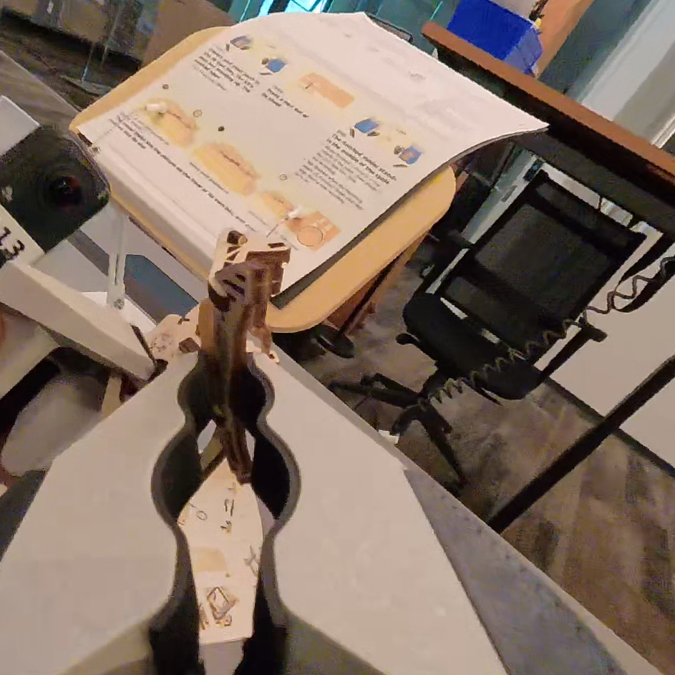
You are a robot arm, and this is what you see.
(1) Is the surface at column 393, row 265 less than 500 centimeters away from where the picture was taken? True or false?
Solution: true
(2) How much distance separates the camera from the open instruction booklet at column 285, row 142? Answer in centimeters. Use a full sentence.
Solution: The distance from the camera to the open instruction booklet at column 285, row 142 is 57.0 centimeters.
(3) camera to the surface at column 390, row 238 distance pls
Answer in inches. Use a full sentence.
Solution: Seen from the camera, the surface at column 390, row 238 lies at a depth of 20.7 inches.
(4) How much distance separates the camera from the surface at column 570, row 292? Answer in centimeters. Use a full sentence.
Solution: The distance between the lens and the surface at column 570, row 292 is 236.6 centimeters.
